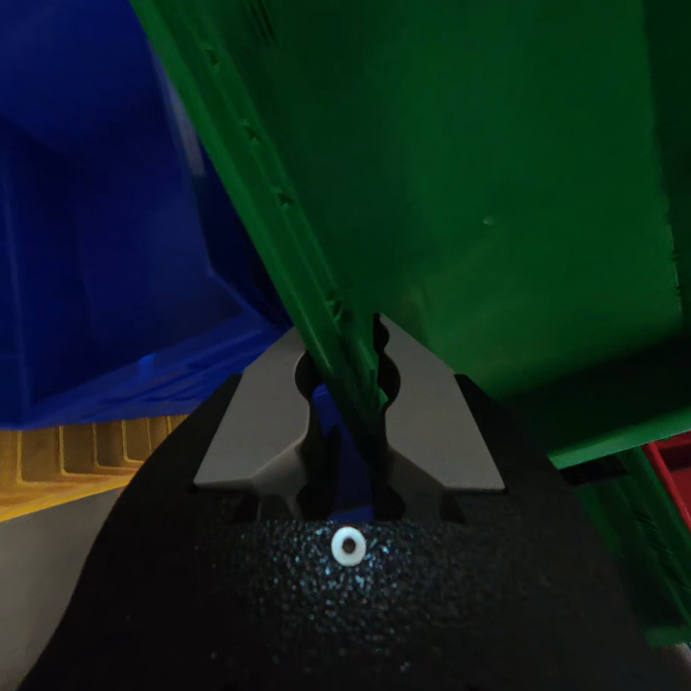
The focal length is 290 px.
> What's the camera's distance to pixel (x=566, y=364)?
19.5 centimeters
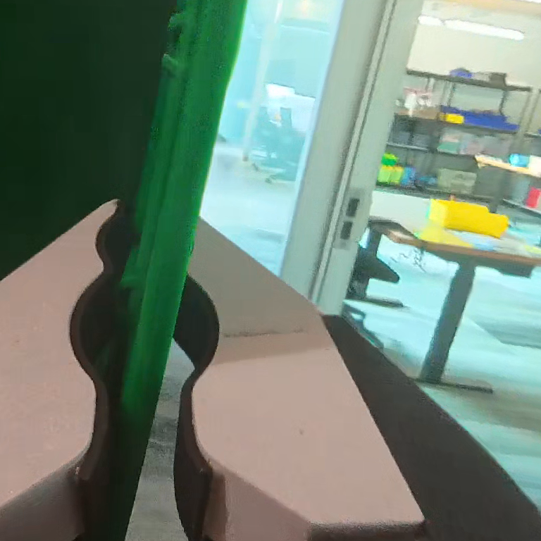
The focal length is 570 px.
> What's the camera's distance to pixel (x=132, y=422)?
9.7 centimeters
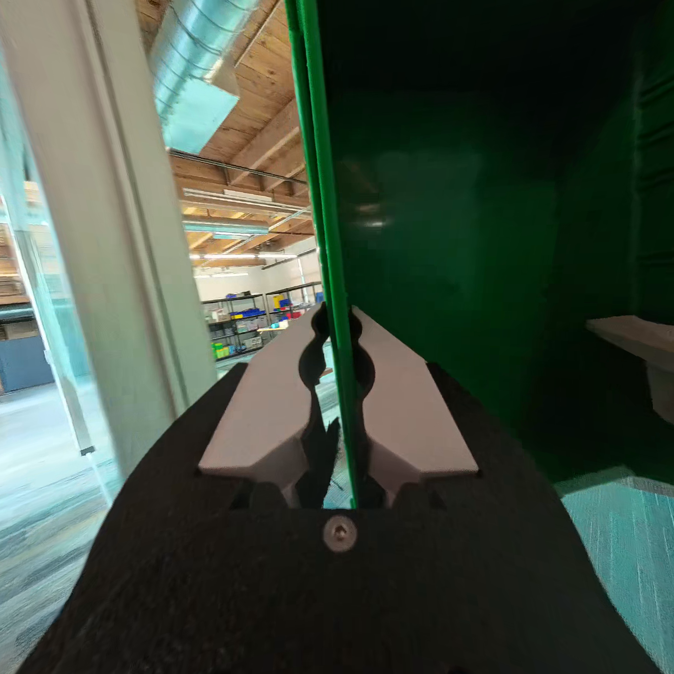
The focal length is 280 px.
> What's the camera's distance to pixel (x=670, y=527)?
126.3 centimeters
